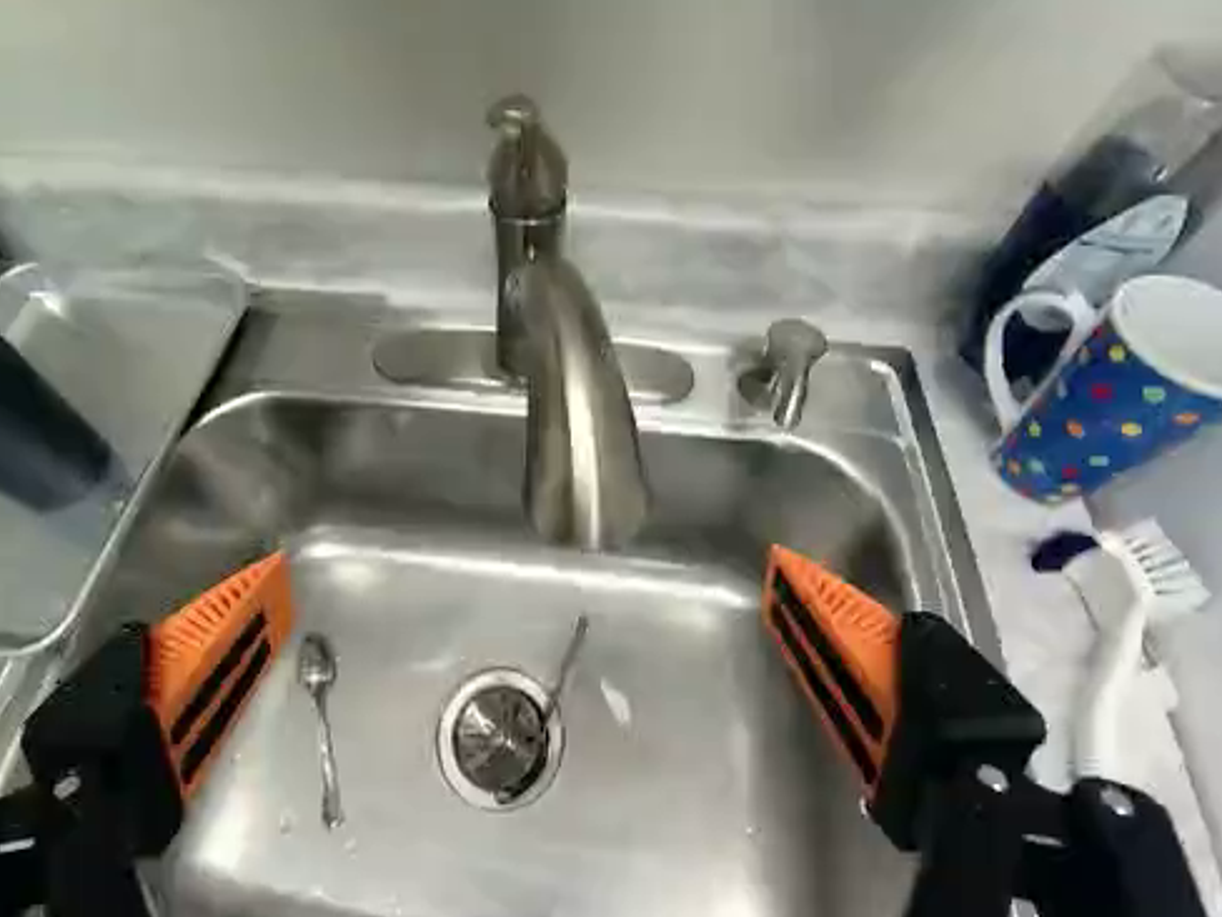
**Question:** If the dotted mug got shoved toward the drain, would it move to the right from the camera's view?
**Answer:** No.

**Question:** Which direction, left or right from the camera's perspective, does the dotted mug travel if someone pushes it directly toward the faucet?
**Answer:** Left.

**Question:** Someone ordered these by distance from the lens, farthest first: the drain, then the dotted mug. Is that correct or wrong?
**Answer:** Correct.

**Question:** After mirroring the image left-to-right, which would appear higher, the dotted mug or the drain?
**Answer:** The dotted mug.

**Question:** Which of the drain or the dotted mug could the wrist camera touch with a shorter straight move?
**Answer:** The dotted mug.

